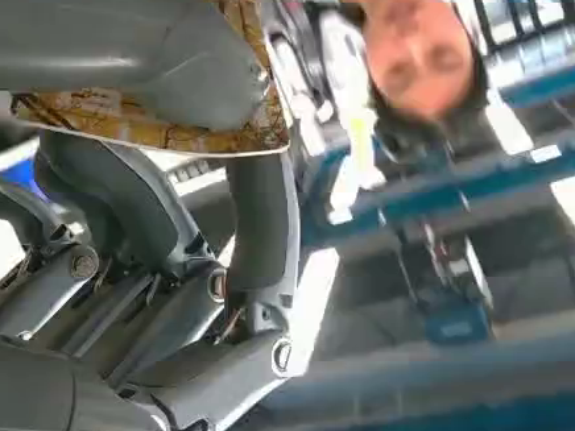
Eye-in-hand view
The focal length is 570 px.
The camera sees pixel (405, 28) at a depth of 817 millimeters.
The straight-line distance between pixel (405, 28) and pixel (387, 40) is 30 millimeters.
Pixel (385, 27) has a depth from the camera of 832 millimeters.
